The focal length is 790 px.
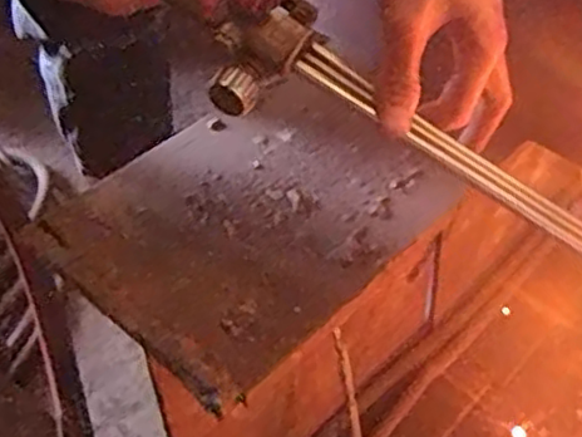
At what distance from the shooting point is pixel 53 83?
71.1cm

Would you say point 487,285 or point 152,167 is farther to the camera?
point 487,285

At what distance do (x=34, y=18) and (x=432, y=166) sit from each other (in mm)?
333

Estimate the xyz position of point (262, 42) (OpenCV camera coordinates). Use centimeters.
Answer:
(-1.4, -9.2, 40.6)

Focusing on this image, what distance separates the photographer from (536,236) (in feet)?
3.102

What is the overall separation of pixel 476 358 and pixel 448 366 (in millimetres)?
34

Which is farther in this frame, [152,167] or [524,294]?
[524,294]

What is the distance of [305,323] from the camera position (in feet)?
1.542

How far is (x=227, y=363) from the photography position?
0.451 m

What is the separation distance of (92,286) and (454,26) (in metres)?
0.264

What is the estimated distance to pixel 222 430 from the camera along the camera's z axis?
2.092ft

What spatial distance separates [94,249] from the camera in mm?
508

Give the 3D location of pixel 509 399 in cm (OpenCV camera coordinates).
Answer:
(23.9, 19.6, 85.1)

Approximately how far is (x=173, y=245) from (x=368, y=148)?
0.157 m

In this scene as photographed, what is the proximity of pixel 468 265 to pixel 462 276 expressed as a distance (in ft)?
0.051

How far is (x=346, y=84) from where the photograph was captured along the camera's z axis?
0.412 m

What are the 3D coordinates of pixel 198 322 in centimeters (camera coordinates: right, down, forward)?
(-5.2, 5.9, 47.1)

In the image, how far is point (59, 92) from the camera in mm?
715

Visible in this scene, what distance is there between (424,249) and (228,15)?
0.440 meters

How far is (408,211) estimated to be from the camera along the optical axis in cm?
52.3
